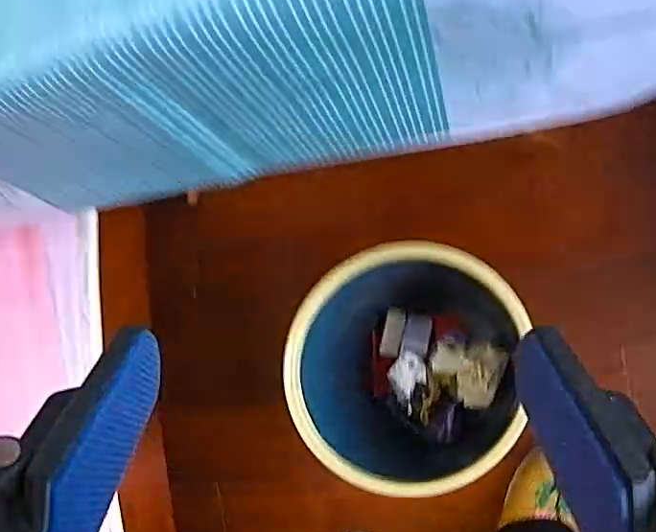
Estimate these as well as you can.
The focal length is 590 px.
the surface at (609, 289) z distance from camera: 28.4 inches.
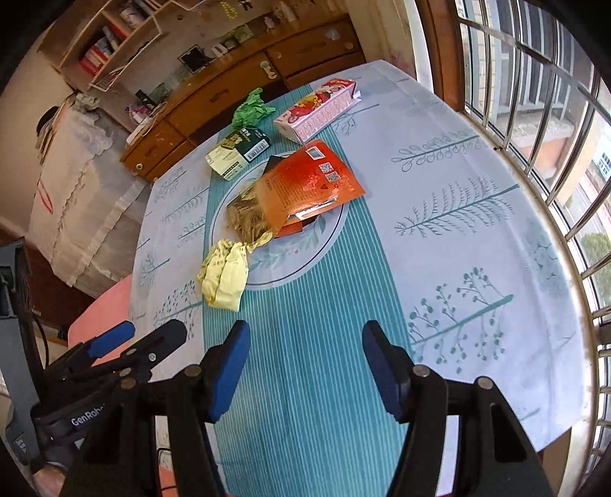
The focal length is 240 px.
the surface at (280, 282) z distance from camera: 9.6 inches.
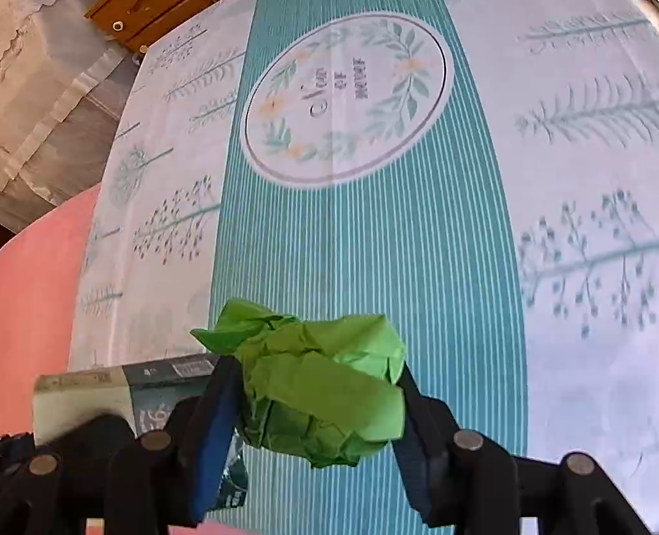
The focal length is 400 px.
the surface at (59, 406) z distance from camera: 4.4 inches.
